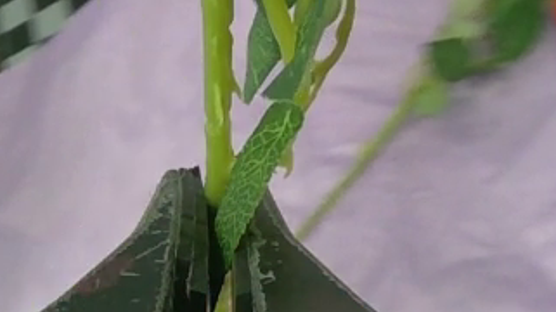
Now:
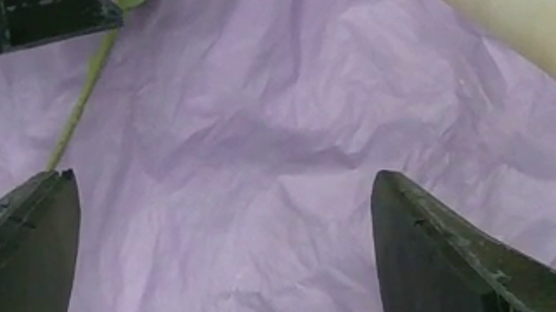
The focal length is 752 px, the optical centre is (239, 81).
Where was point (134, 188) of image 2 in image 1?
[387, 290]
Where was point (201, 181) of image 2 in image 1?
[468, 310]
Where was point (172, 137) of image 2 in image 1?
[438, 254]
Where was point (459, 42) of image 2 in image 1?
out of view
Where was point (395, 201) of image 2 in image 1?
on the gripper
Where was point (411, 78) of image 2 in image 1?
out of view
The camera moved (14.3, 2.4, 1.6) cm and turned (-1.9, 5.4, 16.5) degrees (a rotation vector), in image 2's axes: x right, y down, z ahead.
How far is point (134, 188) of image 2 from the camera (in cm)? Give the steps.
In image 1: (387, 290)
Lens distortion: small
Corrected for the turn = (387, 290) rotated by (1.9, -5.4, -16.5) degrees = (363, 221)
Parallax in x = 363 - 134 = 229 px
Pixels from centre = 363 - 239 = 124 px
Depth = (focal length * move right - pixels from centre * move ahead) / parallax = (752 * 14.3 - 124 * 1.6) / 229 = (10753.6 - 198.4) / 229 = 10555.2 / 229 = 46.1 cm
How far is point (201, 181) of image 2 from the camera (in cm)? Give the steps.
In image 1: (468, 310)
Lens distortion: small
Corrected for the turn = (468, 310) rotated by (1.9, -5.4, -16.5) degrees = (442, 216)
Parallax in x = 442 - 201 = 241 px
Pixels from centre = 442 - 239 = 203 px
Depth = (focal length * move right - pixels from centre * move ahead) / parallax = (752 * 14.3 - 203 * 1.6) / 241 = (10753.6 - 324.8) / 241 = 10428.8 / 241 = 43.3 cm
